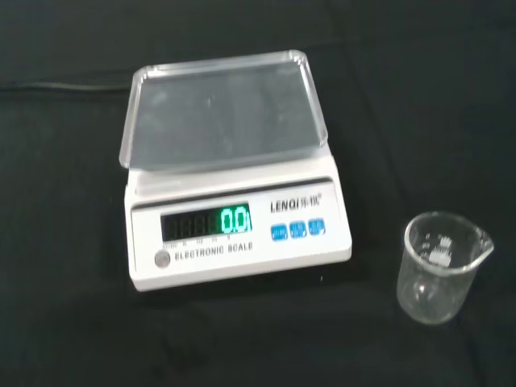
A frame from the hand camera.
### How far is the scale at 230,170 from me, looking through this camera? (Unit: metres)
About 0.440 metres.

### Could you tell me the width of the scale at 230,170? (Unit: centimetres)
About 18.5 centimetres.

